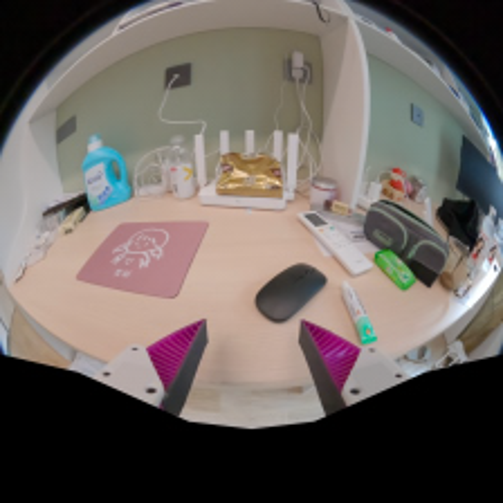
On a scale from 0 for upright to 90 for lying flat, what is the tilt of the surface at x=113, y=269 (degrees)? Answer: 90°
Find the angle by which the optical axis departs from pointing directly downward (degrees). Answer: 51°
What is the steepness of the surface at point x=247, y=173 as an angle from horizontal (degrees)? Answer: 58°
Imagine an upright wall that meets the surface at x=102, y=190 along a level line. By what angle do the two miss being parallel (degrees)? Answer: 1°
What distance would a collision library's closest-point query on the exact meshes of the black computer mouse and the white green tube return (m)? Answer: 0.026 m
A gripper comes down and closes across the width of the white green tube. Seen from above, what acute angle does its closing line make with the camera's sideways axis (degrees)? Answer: 9°
